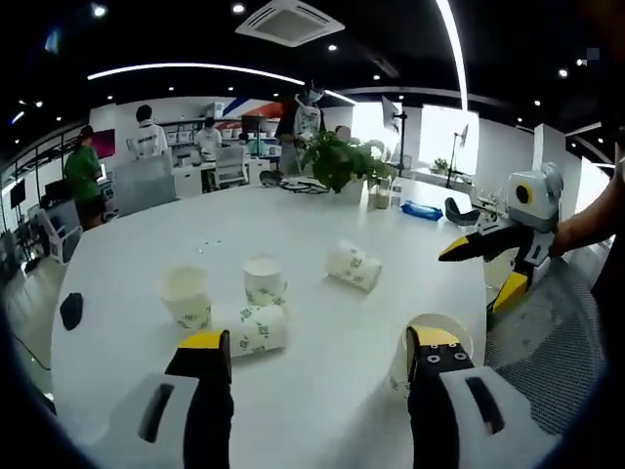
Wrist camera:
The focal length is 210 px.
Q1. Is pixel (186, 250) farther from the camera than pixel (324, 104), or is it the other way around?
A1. That's pixel (324, 104).

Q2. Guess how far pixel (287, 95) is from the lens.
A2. Close to 538.4 cm.

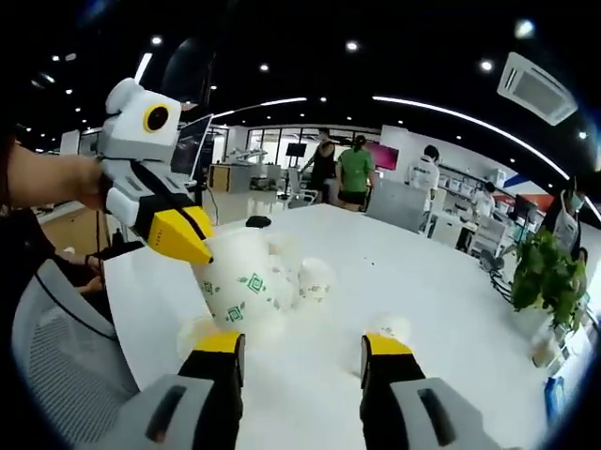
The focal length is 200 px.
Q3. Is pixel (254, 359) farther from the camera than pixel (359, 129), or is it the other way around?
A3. That's pixel (359, 129).

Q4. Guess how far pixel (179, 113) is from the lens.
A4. Close to 13.6 cm.

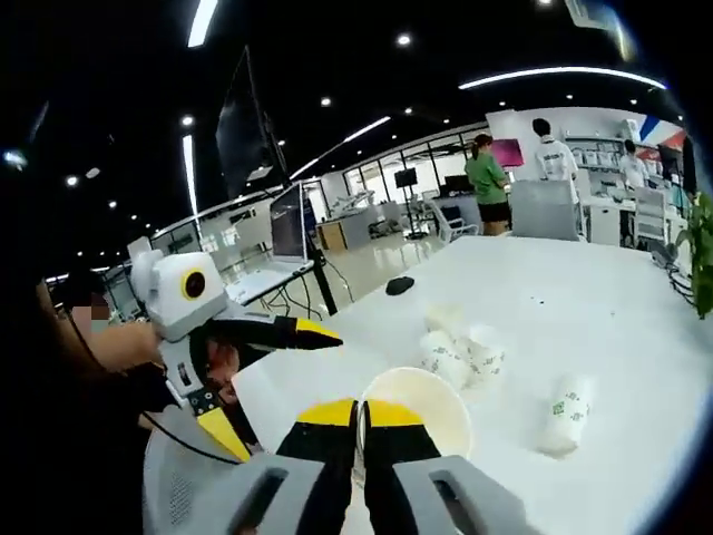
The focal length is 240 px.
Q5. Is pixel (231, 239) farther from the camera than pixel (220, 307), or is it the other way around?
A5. That's pixel (231, 239).

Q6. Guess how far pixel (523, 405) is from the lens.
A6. Close to 24.2 cm.

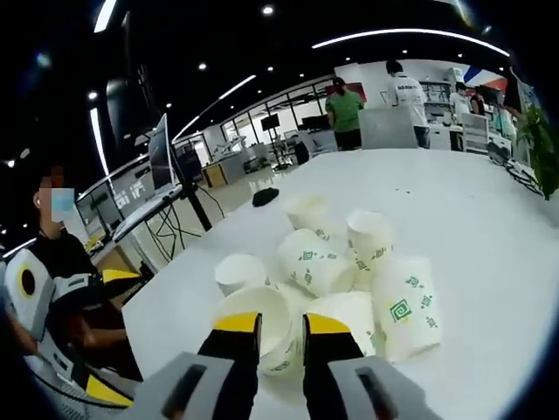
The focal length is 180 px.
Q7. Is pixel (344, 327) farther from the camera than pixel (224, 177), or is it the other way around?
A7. That's pixel (224, 177).

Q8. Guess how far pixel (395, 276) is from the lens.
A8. Close to 13.9 cm.

